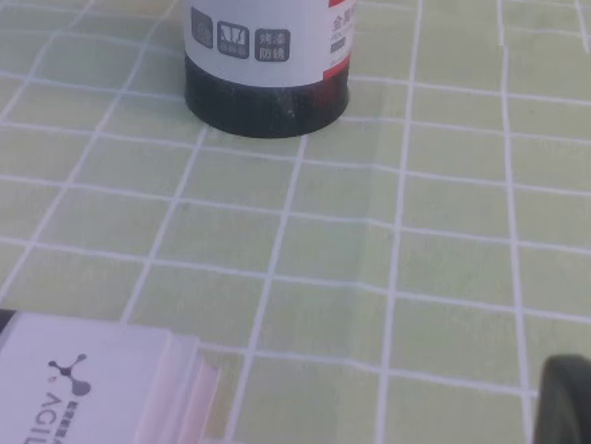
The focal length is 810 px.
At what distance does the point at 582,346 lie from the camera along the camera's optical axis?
0.289 m

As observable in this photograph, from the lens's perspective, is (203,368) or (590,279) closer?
(203,368)

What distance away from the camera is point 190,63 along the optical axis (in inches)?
14.91

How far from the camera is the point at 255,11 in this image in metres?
0.346

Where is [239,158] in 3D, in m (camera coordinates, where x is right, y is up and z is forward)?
(-0.026, 0.029, 0.370)

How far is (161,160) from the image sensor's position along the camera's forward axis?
367 mm

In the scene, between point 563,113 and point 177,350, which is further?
point 563,113

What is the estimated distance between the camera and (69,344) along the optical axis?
0.263 meters

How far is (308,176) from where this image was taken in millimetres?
361

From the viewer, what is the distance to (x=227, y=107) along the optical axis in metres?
0.378

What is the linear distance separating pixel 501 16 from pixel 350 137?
16.2 centimetres

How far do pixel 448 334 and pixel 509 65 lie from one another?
207 millimetres

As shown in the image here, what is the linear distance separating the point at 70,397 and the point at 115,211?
0.109m

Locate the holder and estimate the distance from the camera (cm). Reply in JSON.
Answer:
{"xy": [271, 42], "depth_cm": 35.5}

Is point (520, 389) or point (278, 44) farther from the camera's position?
point (278, 44)

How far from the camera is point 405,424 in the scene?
0.853ft

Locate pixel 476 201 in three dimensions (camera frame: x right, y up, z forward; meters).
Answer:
(0.078, 0.009, 0.352)

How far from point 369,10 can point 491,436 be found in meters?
0.304
